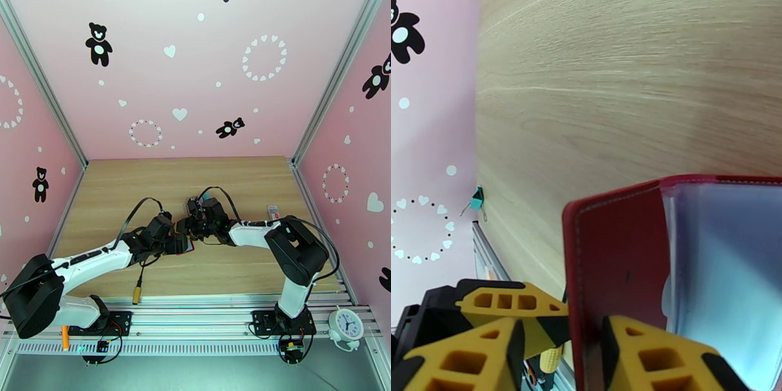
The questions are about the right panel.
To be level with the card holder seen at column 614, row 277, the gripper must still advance 0.6 in.
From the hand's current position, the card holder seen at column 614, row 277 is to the right.
